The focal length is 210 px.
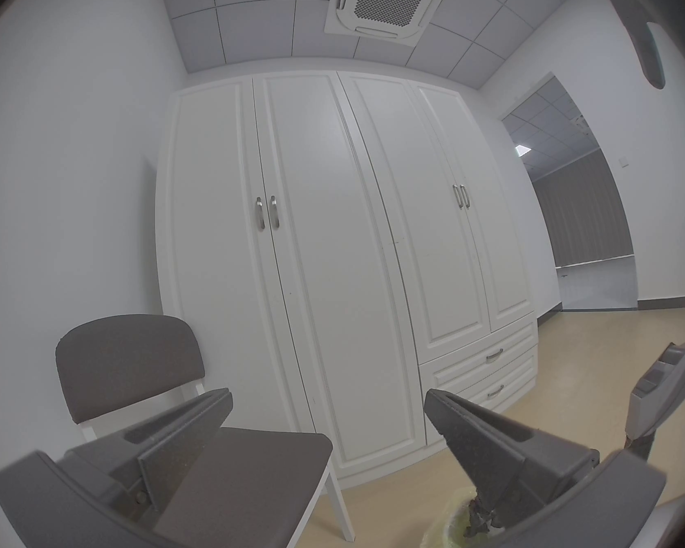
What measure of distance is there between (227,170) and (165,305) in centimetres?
49.5

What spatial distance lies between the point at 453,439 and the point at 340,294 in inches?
23.74

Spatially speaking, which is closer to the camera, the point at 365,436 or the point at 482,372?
the point at 365,436

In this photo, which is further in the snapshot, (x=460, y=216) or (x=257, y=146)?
(x=460, y=216)

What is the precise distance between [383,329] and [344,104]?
0.924m

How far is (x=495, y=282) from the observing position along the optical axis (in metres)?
0.837

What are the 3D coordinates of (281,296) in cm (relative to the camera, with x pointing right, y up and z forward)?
(-18.4, -6.6, 62.2)

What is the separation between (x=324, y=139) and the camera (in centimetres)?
73.1

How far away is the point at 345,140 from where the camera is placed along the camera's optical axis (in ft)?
2.463

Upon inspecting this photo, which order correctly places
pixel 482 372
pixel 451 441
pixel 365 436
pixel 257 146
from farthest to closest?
pixel 482 372 > pixel 257 146 > pixel 365 436 > pixel 451 441

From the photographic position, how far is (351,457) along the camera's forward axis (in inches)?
23.49

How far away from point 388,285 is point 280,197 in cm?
45.9

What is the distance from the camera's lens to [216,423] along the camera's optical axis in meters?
0.069

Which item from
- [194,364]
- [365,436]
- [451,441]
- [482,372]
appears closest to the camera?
[451,441]

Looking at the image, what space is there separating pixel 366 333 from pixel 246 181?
25.29 inches

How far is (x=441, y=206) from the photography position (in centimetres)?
81.1

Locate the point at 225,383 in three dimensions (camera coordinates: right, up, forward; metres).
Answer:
(-0.355, -0.331, 0.540)

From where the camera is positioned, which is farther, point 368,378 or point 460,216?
point 460,216

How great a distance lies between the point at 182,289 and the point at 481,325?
3.660ft

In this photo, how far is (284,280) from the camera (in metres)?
0.630

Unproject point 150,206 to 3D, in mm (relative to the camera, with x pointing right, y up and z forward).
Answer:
(-952, 359, 798)

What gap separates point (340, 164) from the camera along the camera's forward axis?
730mm

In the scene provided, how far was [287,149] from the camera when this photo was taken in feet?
2.272
